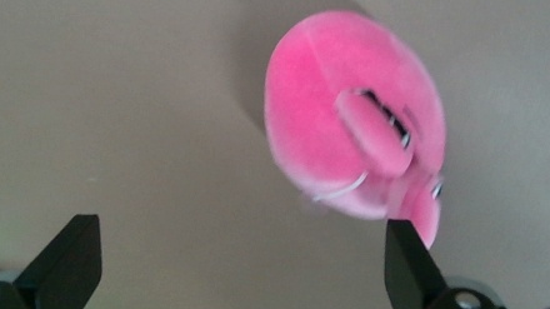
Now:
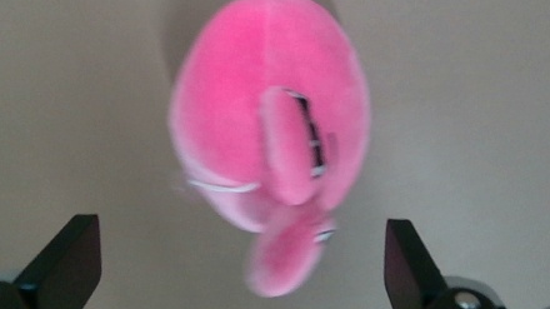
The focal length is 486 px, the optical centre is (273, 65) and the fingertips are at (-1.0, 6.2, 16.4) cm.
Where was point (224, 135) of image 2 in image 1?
[321, 149]
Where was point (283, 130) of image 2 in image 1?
[363, 122]
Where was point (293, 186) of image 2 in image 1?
[391, 160]
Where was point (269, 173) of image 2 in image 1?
[368, 160]
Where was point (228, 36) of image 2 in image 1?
[288, 71]
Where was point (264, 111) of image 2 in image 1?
[342, 115]
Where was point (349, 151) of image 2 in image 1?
[427, 115]
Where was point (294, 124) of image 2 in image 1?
[370, 113]
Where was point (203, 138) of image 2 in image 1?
[306, 159]
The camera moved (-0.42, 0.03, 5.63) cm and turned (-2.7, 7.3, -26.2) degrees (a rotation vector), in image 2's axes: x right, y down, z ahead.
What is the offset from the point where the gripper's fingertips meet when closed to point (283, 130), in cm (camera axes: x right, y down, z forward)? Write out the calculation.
Match in image 1: (363, 122)
Lens distortion: small, but the parallax is too slight for a reliable depth
Depth by eye ≈ 24.3 cm
Right of the camera = (x - centre x) · depth / focal length = (283 - 273) · 24.3 / 486 = 0.5 cm
Down from the camera = (y - centre y) · depth / focal length = (130 - 65) · 24.3 / 486 = 3.2 cm
From the fingertips = (right, down, depth) - fingertips = (0.5, 3.2, 24.3) - (-1.0, 6.2, 16.4) = (1.5, -3.0, 7.9) cm
Between the fingers? no
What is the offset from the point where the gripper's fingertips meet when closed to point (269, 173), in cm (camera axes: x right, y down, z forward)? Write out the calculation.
Match in image 1: (368, 160)
Lens distortion: small
With the camera's turn undone = (368, 160) rotated by (2.7, -7.3, 26.2) degrees = (261, 154)
Disparity in y = 154 - 173 = -19 px
Pixels from centre = 154 - 65 = 89 px
Depth = (focal length · move down - pixels from centre · move ahead) / disparity = (486 · 0.03 - 89 · 5.63) / (-19) = (14.58 - 501.07) / (-19) = -486.49 / (-19) = 25.6 cm
Right of the camera = (x - centre x) · depth / focal length = (269 - 273) · 25.6 / 486 = -0.2 cm
Down from the camera = (y - centre y) · depth / focal length = (173 - 65) · 25.6 / 486 = 5.7 cm
From the fingertips = (right, down, depth) - fingertips = (-0.2, 5.7, 25.6) - (-1.0, 6.2, 16.4) = (0.8, -0.5, 9.2) cm
Between the fingers? no
